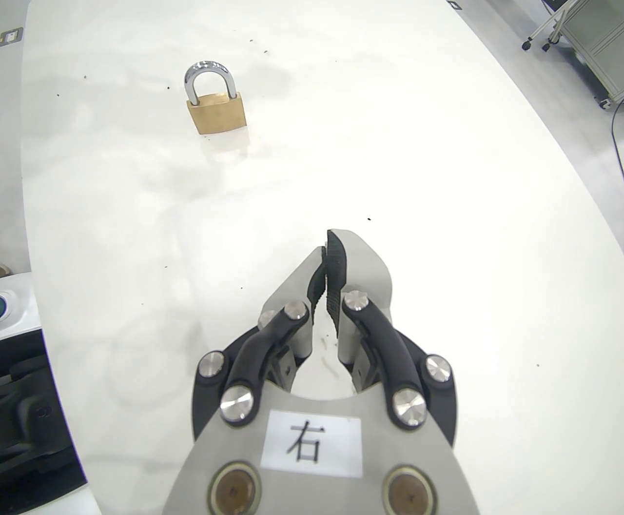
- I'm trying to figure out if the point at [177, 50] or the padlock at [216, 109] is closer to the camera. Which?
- The padlock at [216, 109].
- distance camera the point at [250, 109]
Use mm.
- Around 232 millimeters.
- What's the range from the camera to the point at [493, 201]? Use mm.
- Around 251 millimeters.
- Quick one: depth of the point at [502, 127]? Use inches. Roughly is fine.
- Around 11 inches.
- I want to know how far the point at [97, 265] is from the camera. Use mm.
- Around 169 millimeters.
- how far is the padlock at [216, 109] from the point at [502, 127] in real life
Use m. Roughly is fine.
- Around 0.34 meters.
